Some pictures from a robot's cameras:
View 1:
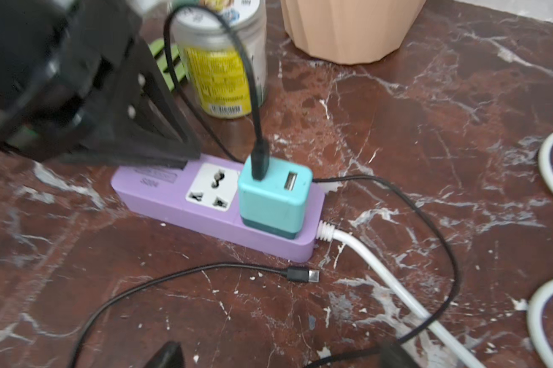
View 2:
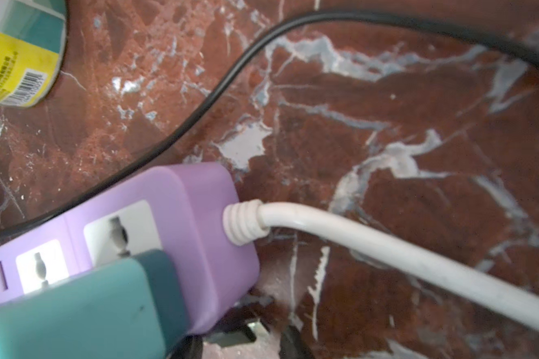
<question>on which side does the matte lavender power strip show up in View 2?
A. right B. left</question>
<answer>B</answer>
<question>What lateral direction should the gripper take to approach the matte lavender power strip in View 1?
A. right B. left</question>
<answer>B</answer>
